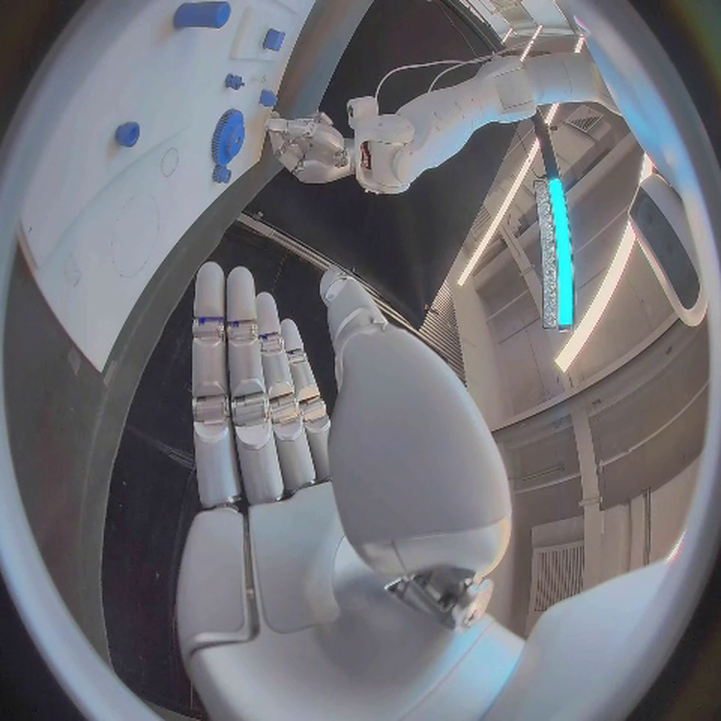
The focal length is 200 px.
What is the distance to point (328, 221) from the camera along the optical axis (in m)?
0.981

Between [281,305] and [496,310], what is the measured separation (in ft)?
10.187

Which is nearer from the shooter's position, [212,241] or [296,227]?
[212,241]

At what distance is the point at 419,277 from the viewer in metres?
1.252

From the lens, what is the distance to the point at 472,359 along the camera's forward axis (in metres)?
1.817

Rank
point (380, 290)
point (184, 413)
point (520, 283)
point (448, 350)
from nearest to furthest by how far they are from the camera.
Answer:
point (184, 413), point (380, 290), point (448, 350), point (520, 283)

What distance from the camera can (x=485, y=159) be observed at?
0.904 metres

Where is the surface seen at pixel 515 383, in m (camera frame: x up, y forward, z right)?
(-0.250, 2.128, 2.119)

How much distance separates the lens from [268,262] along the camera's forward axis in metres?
0.791

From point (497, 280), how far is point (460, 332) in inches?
68.53

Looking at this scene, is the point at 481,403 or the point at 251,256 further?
the point at 481,403

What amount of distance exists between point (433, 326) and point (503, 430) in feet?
3.316

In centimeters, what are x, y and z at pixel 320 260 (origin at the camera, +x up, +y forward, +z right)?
(39.2, 94.9, -16.0)

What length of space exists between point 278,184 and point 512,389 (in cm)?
294.2

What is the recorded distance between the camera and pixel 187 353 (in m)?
0.599

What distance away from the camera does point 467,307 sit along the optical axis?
221.6 centimetres

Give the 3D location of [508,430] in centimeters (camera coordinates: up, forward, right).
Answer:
(-50.6, 145.8, 139.0)

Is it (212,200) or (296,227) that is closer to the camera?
(212,200)

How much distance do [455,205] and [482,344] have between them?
1.539 metres

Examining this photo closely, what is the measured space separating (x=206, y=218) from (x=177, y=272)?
7.9 centimetres

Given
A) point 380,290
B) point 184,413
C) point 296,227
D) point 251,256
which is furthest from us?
point 380,290

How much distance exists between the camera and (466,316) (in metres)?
2.079

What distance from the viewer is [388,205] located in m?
1.002
